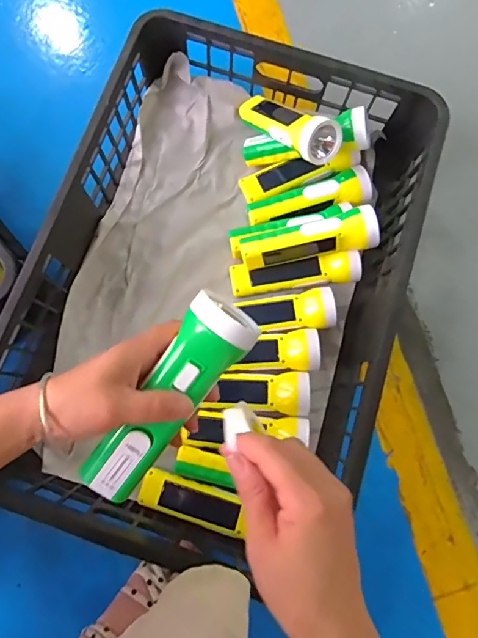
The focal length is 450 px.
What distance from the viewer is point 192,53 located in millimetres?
600

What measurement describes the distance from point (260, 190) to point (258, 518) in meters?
0.446

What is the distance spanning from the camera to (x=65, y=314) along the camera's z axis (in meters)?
0.596

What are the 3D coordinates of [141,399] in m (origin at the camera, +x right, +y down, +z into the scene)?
(-0.064, 0.052, 0.304)

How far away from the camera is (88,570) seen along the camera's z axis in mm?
556

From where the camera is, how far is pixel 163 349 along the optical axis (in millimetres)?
329

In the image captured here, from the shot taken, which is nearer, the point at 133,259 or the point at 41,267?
the point at 41,267

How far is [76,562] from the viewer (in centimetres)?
55.6

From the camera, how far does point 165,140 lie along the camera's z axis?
0.646m

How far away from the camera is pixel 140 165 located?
63.9 cm

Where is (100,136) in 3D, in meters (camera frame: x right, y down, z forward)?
(-0.166, -0.219, 0.526)

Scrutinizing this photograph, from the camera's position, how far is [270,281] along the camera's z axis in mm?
589

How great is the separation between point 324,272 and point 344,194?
0.112 m

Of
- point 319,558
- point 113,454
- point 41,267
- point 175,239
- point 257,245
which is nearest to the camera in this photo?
point 319,558

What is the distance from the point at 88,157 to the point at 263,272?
0.255 m

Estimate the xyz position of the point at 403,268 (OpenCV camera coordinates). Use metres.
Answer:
(0.180, -0.056, 0.494)

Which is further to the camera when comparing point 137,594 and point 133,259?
point 133,259

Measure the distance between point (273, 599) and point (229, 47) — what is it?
1.913 feet

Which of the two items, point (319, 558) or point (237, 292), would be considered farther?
point (237, 292)

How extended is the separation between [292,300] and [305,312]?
0.072 feet

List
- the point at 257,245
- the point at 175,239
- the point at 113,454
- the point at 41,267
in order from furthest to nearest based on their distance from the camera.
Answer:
the point at 175,239 → the point at 257,245 → the point at 41,267 → the point at 113,454

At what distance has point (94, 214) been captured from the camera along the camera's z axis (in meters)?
0.592

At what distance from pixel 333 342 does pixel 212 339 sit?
1.017 feet
